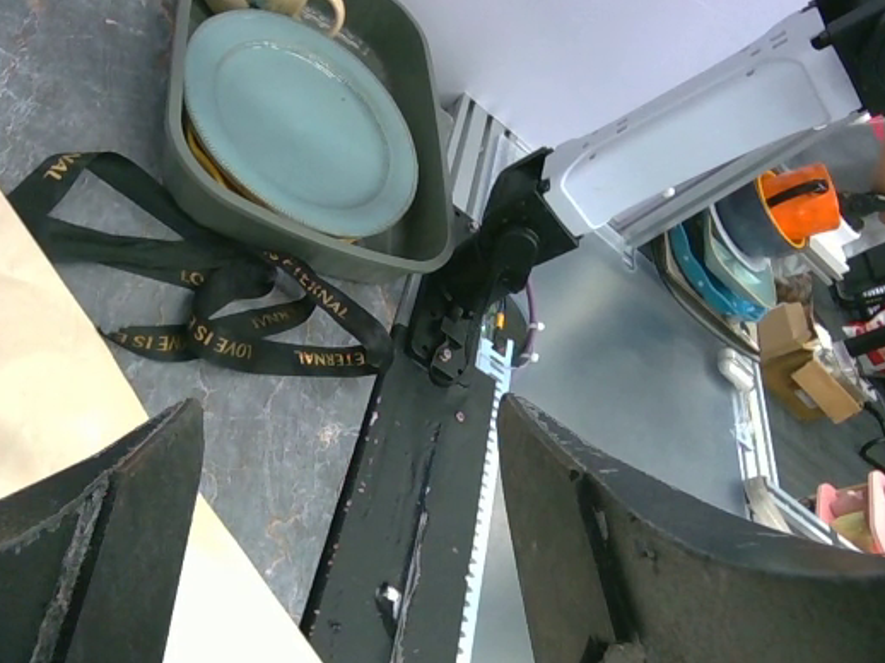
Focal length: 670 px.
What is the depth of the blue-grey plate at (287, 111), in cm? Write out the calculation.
True size ≈ 21.7 cm
Edge pixels: (195, 34), (404, 213)
Size in the image = √((404 − 195)² + (213 − 34)²) = 275 px
Depth = focal length × true size ÷ size in the image = 670 × 21.7 ÷ 275 = 52.9 cm
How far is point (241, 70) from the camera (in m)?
0.54
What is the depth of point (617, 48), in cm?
74.1
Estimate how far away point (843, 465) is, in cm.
290.9
